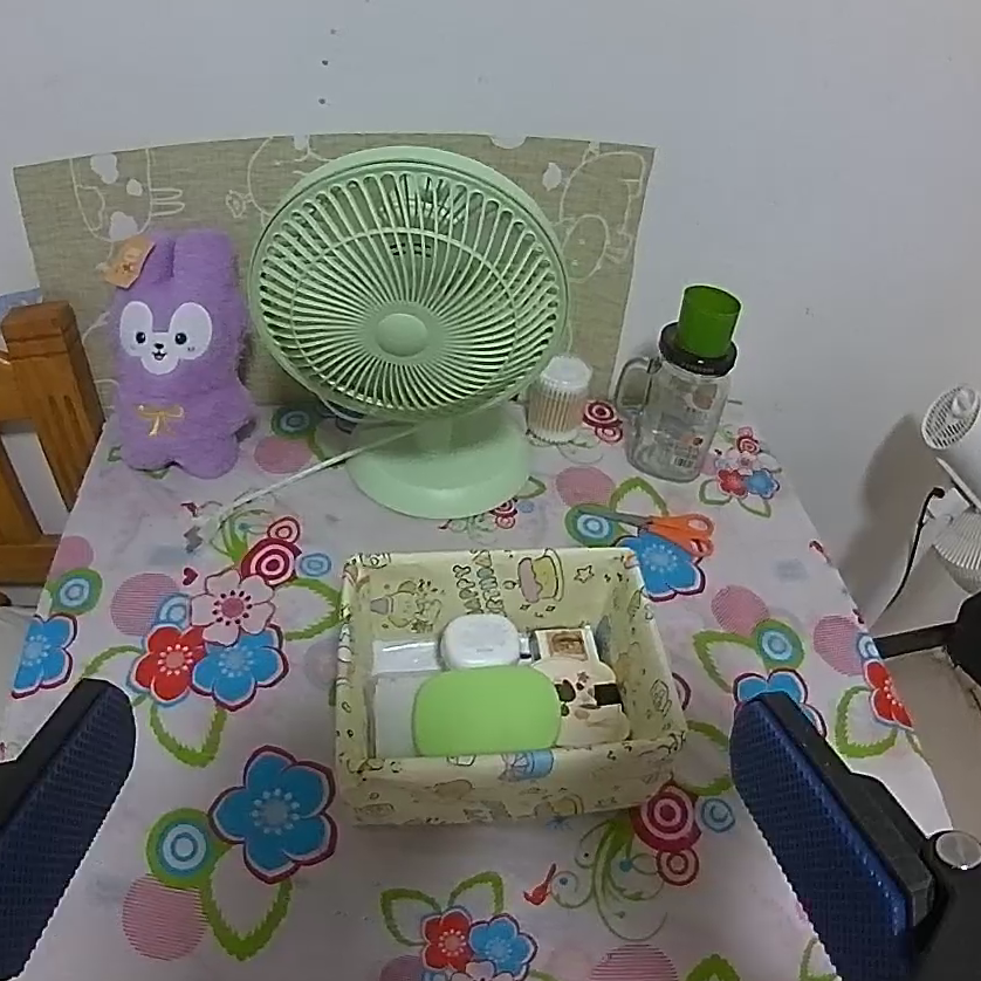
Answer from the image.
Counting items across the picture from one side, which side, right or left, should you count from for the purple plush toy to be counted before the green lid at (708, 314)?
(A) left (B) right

(A)

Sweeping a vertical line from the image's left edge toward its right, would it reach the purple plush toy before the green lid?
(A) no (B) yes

(B)

